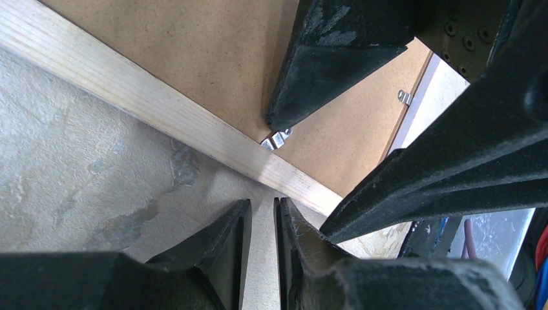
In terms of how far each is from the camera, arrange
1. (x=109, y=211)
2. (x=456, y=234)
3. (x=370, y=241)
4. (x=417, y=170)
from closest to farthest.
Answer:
(x=417, y=170) → (x=109, y=211) → (x=370, y=241) → (x=456, y=234)

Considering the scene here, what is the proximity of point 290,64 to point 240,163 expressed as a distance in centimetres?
4.6

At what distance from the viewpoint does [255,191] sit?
0.508 ft

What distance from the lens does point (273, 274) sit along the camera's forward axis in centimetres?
17.8

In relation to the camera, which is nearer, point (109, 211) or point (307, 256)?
point (307, 256)

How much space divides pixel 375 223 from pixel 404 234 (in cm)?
21.9

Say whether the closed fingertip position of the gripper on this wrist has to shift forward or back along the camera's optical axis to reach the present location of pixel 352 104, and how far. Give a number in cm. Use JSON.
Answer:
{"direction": "forward", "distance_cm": 2.7}

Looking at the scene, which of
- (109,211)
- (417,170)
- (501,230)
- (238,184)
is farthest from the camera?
(501,230)

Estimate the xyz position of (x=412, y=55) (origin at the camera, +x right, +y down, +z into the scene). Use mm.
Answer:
(100, -76, 205)

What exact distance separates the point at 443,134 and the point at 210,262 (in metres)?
0.062

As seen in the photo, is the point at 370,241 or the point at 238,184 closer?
the point at 238,184

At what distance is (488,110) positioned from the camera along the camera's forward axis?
0.052 meters

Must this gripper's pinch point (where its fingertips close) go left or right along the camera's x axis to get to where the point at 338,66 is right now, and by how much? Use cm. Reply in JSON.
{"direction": "right", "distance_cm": 3.4}

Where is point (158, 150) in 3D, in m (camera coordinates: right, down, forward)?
(-0.051, -0.003, 0.118)

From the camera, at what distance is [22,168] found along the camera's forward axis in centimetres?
9.3

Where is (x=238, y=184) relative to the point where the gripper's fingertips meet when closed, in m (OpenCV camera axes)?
(-0.013, -0.011, -0.001)

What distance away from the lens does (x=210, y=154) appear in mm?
112

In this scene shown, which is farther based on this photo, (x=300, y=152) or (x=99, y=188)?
(x=300, y=152)

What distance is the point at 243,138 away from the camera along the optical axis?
120 millimetres

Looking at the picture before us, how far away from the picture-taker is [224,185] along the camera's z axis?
142 mm

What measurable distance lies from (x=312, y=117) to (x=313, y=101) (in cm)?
2.5

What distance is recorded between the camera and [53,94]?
0.093 metres

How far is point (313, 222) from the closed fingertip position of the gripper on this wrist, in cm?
5.3

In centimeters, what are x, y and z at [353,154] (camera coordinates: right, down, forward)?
(5.1, -0.2, 18.6)

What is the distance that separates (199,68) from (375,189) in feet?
0.269

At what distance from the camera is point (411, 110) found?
0.699ft

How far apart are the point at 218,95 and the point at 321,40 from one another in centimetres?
4.8
